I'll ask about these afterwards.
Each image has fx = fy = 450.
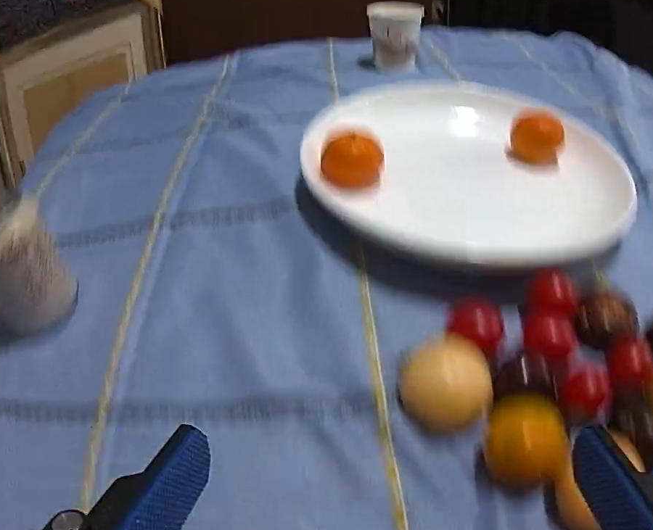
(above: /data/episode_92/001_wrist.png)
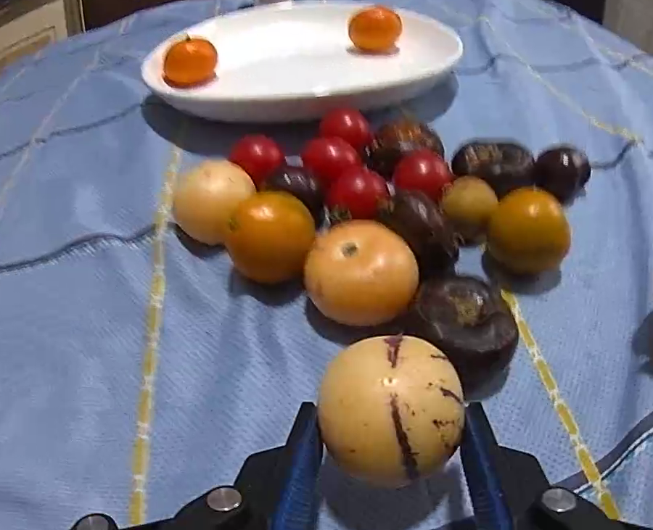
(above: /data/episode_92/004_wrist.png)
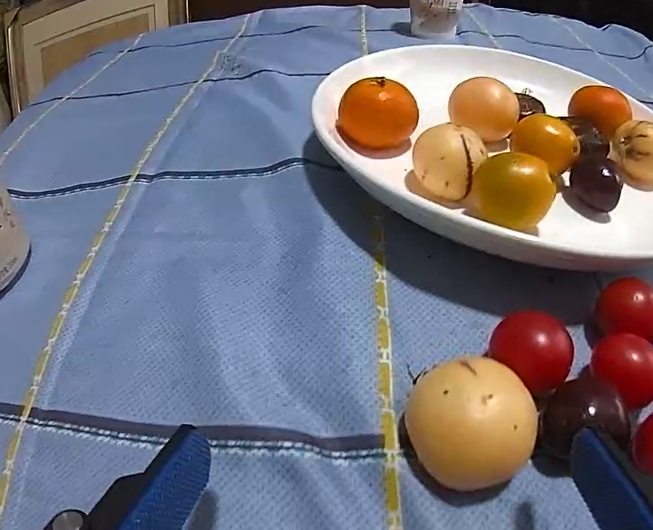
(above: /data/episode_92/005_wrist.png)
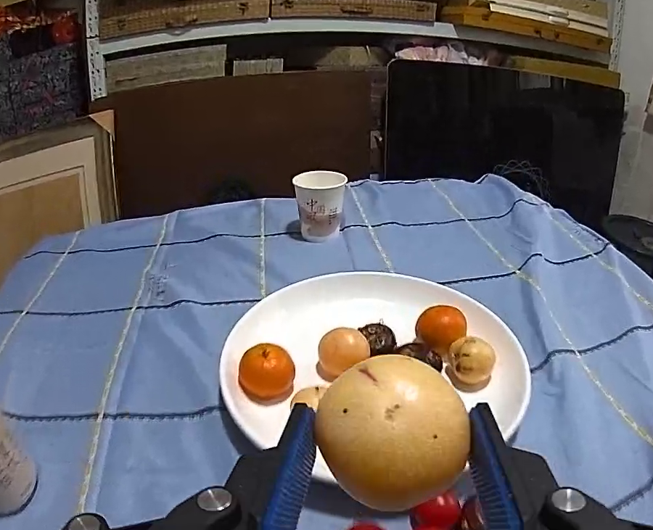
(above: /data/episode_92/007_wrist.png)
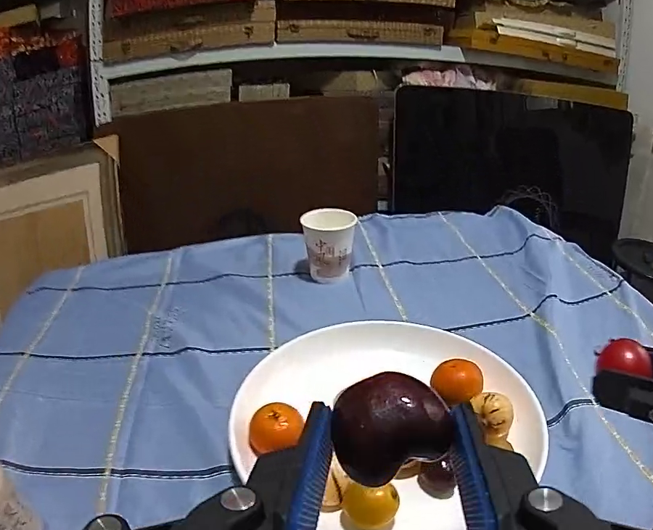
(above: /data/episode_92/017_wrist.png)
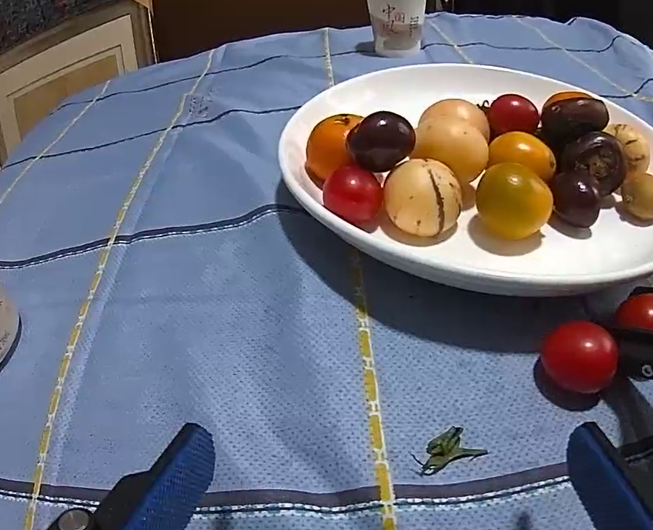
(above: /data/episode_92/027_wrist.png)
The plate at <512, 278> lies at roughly 6.1 inches from the camera.
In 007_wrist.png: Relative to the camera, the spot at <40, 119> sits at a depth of 49.0 inches.
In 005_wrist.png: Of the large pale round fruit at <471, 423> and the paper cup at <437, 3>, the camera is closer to the large pale round fruit.
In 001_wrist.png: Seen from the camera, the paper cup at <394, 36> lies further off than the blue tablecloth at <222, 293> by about 9.1 inches.
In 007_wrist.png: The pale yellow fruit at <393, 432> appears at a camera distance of 4.0 inches.
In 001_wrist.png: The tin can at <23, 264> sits 9.3 inches from the camera.
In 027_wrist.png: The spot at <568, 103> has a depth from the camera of 8.6 inches.
